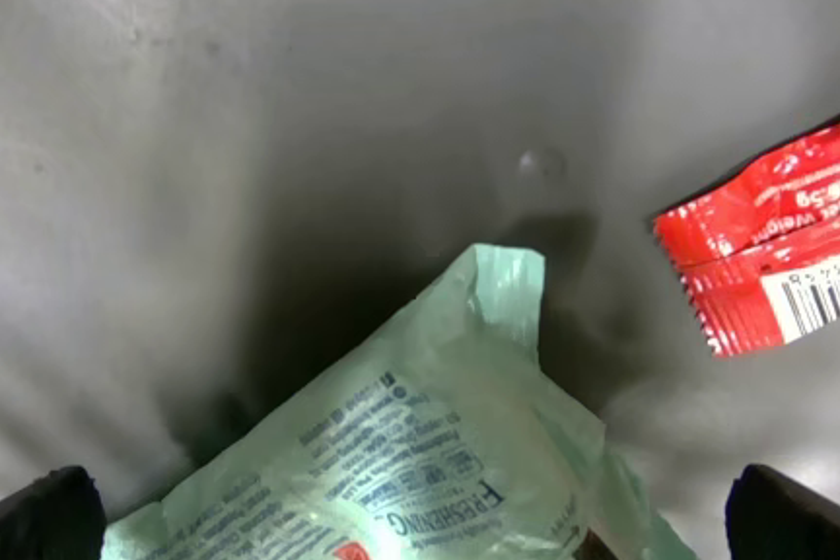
1. If a bug swapped left and right in a detector, which object would it wrongly call the left one, the green packet at [426, 498] or the barcode at [829, 288]?
Options: the green packet | the barcode
the barcode
2. If x increases rightward in the image, is the image x of the barcode at [829, 288] minus the image x of the green packet at [426, 498] positive or negative?
Options: positive | negative
positive
3. If the photo were flipped upside down, which of the green packet at [426, 498] or the barcode at [829, 288] would end up nearer the top edge?
Options: the green packet | the barcode
the green packet
